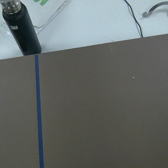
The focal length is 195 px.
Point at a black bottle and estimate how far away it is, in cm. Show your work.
Position in the image: (20, 29)
Edge pixels: (10, 30), (31, 22)
Size in the image = √((31 − 10)² + (30 − 22)²) = 22 px
Actual size ≈ 6.7 cm
Distance from the camera = focal length × actual size ÷ size in the image = 195 × 6.7 ÷ 22 = 59.4 cm
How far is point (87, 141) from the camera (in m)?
0.449
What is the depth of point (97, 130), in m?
0.456
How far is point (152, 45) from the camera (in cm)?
52.7
